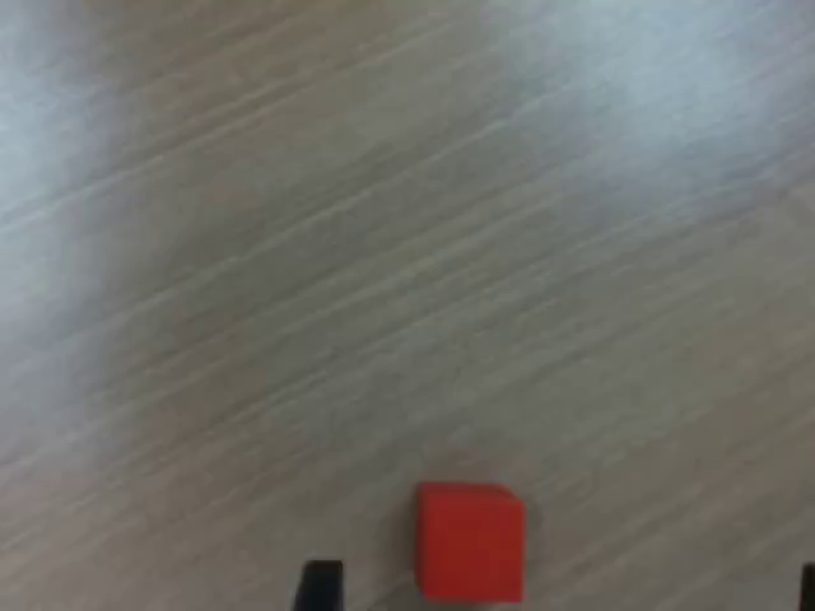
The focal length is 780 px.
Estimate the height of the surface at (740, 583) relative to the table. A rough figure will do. 0 cm.
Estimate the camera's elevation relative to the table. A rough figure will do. 23 cm.
